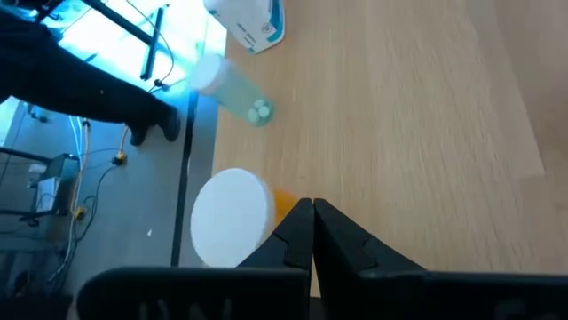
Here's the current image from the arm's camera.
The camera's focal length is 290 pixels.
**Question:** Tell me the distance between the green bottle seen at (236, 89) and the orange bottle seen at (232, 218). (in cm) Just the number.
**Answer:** 10.1

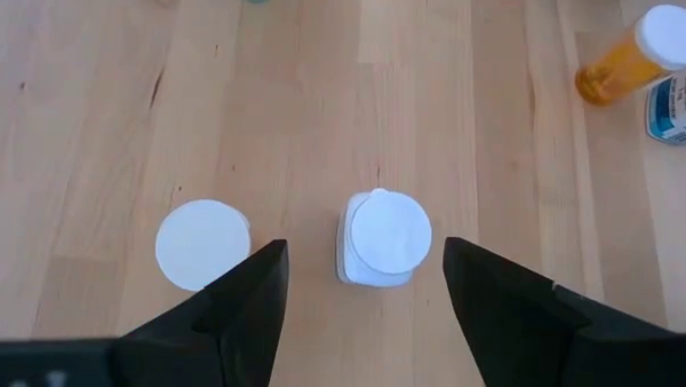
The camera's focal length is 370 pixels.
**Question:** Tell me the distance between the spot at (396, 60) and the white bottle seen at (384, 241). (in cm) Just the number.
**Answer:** 17.7

